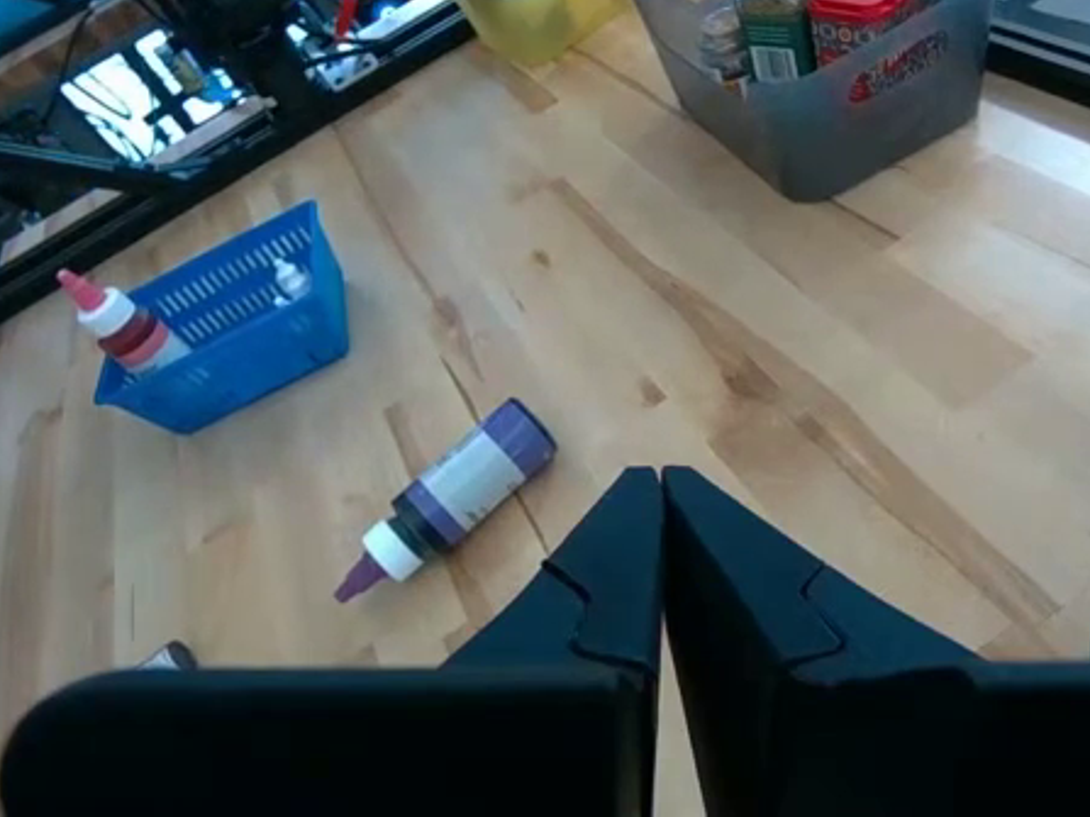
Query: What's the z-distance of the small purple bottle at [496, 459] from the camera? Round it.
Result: Its depth is about 36 cm.
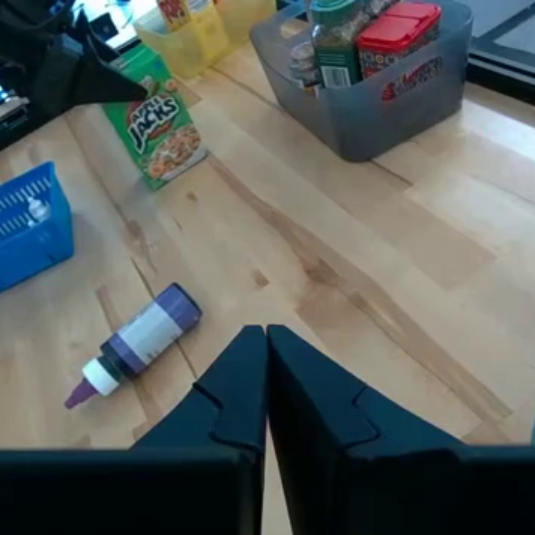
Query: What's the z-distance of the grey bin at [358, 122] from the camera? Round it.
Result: Its depth is about 40 cm.
